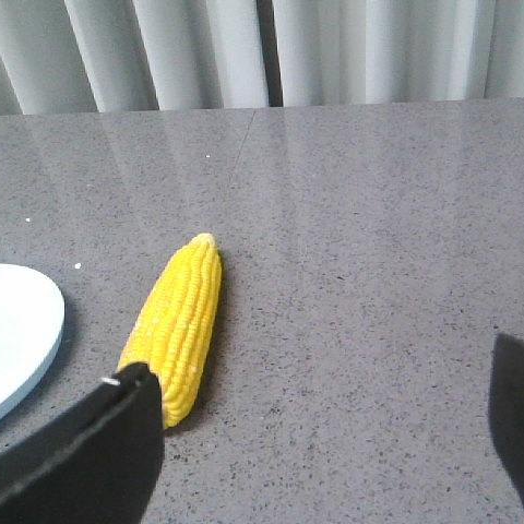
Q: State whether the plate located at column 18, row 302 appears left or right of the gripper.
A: For the plate, it's left.
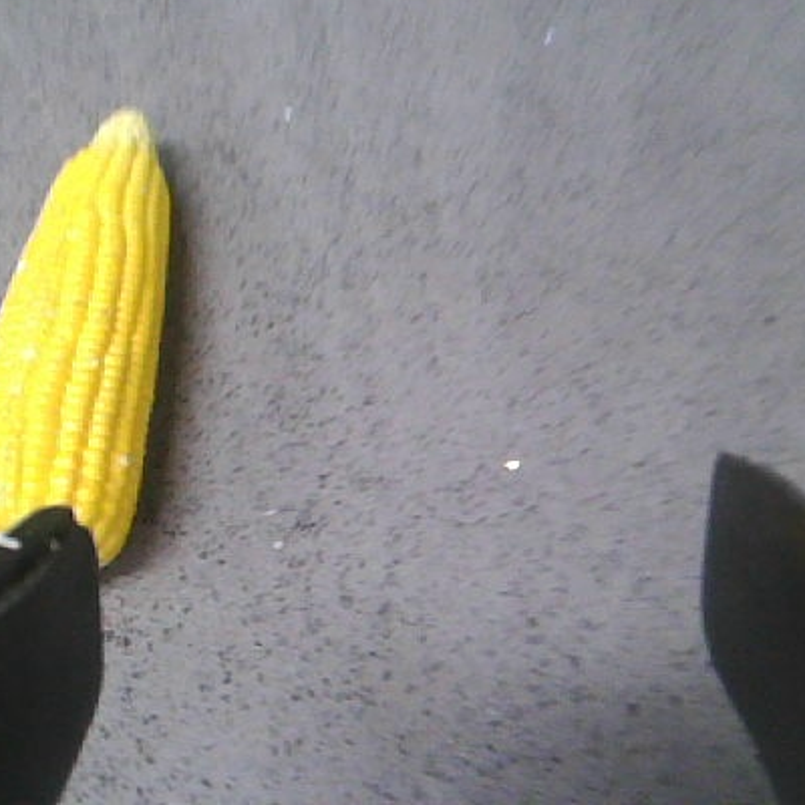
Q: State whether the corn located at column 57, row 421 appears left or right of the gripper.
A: For the corn, it's left.
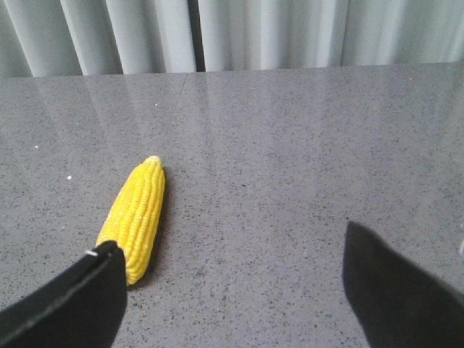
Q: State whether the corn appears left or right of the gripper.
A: For the corn, it's left.
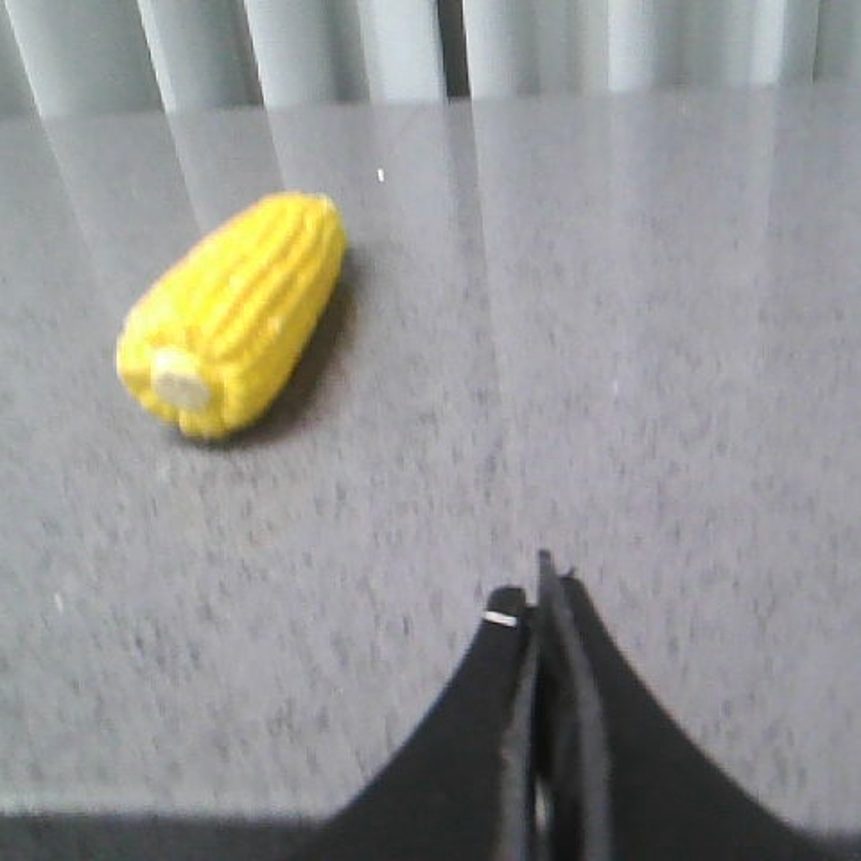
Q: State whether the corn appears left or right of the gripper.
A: For the corn, it's left.
